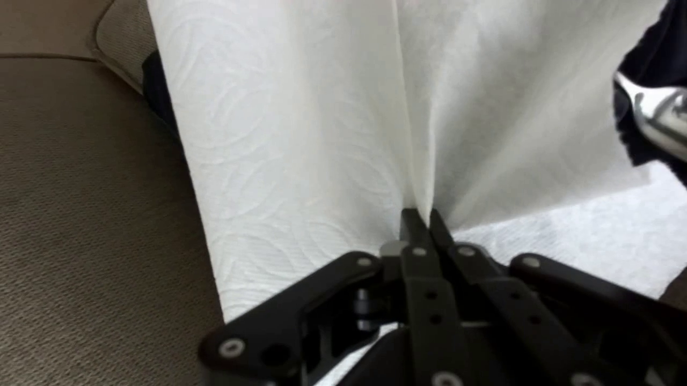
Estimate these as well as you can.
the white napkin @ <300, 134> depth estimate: 18.6 cm.
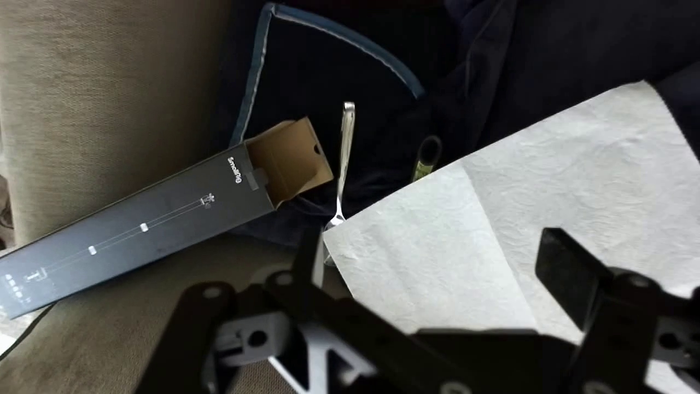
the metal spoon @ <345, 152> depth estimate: 50.4 cm.
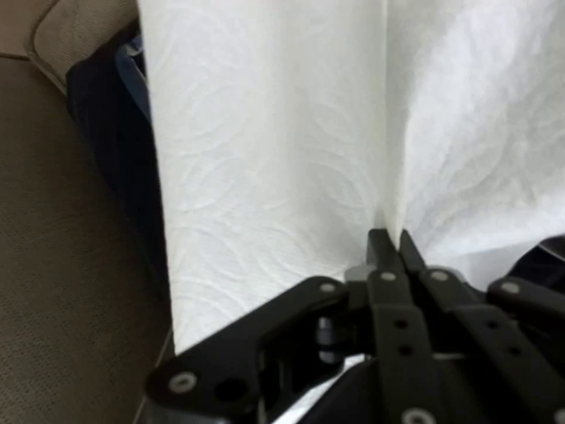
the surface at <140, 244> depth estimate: 40.1 cm.
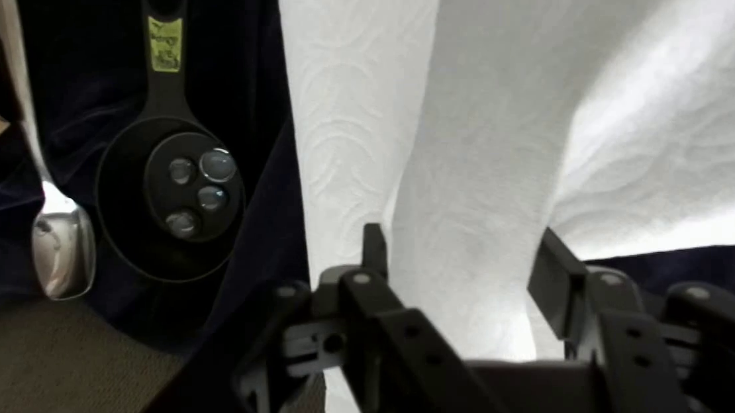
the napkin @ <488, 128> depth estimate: 17.8 cm.
